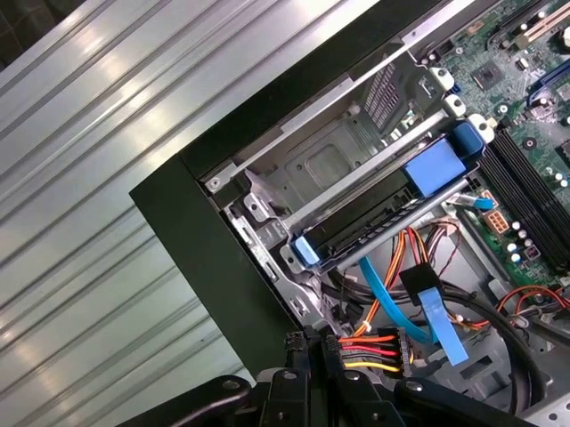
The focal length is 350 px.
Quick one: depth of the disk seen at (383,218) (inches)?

Approximately 7.7 inches.

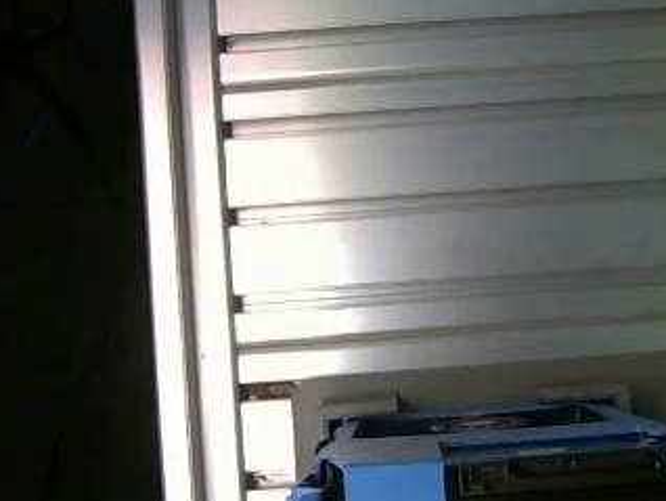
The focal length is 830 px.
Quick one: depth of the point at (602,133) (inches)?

Approximately 14.5 inches.

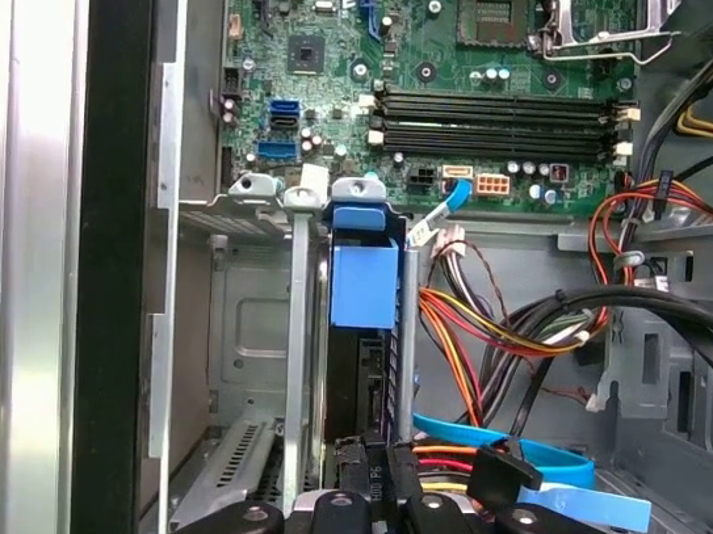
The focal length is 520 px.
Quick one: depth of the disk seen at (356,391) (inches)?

Approximately 6.7 inches.

